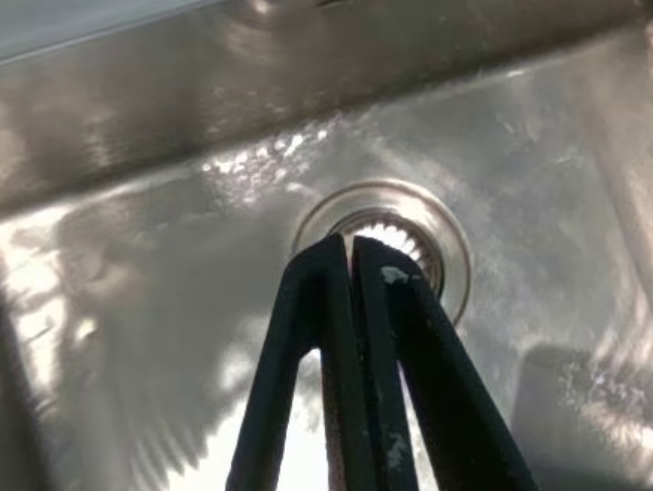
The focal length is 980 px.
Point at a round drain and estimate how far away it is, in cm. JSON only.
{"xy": [386, 211], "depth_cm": 65.1}
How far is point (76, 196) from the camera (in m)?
0.634
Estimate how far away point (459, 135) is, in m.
0.660
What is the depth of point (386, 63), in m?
0.600
